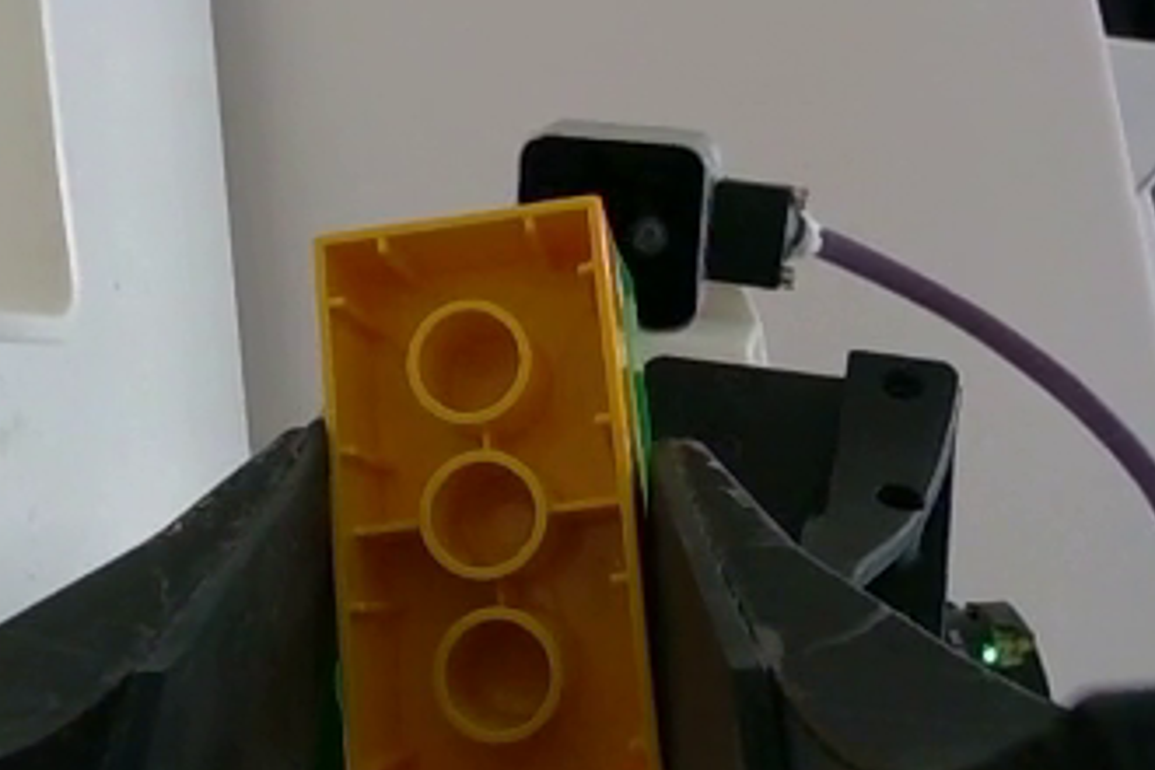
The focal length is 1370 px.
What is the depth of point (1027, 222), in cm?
81.6
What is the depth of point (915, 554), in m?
0.241
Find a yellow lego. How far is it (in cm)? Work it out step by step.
Pixel: (477, 365)
Opposite edges: (339, 536), (635, 512)
Size in the image = sqrt((635 - 339)^2 + (536 - 512)^2) = 297 px
Physical size ≈ 2.9 cm
Distance from the camera = focal length * physical size / size in the image = 1370 * 2.9 / 297 = 13.4 cm
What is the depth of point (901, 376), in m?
0.259
